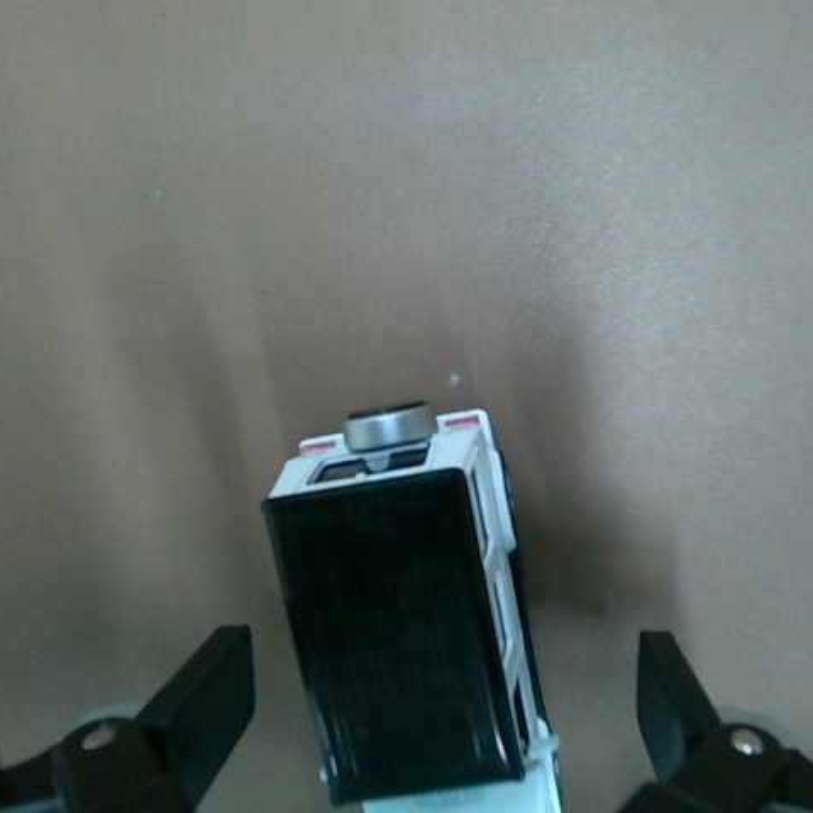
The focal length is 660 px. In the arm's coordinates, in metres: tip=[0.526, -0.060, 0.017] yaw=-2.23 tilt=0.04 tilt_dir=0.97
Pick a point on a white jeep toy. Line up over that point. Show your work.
White jeep toy: at (403, 619)
Going straight down, the gripper lands at: (452, 647)
Error right in the picture ≈ -0.005 m
Error up in the picture ≈ 0.023 m
Picture right, in the arm's axes = (cos(yaw), sin(yaw)) = (cos(-2.23), sin(-2.23)) = (-0.612, -0.790)
Picture up, in the arm's axes = (-sin(yaw), cos(yaw)) = (0.790, -0.612)
Move = error right × picture right + error up × picture up = -0.005 × (-0.612, -0.790) + 0.023 × (0.790, -0.612) = (0.021, -0.010) m
Target = tip + move = (0.526, -0.060) + (0.021, -0.010) = (0.547, -0.070) m
Length of the move = √(0.021² + (-0.010)²) = 0.023 m
Lined up to begin with (within 0.02 m)? 0.023 ≥ 0.02, so no
